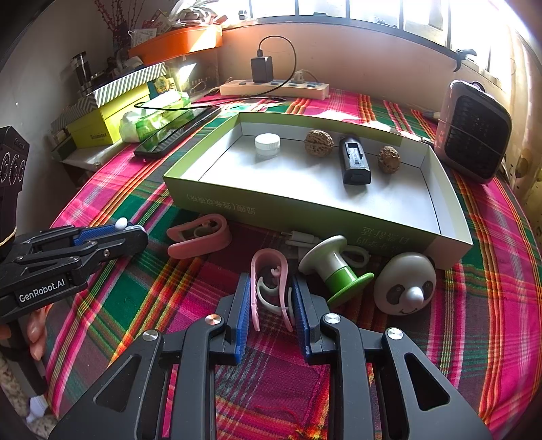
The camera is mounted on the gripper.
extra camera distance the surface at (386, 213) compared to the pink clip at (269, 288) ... 0.041 m
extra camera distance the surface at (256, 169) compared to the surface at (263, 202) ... 0.073 m
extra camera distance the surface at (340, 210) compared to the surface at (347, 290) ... 0.021 m
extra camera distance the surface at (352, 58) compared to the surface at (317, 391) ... 0.289 m
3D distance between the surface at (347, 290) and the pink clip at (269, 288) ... 0.045 m
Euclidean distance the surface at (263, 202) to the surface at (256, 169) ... 0.085 m
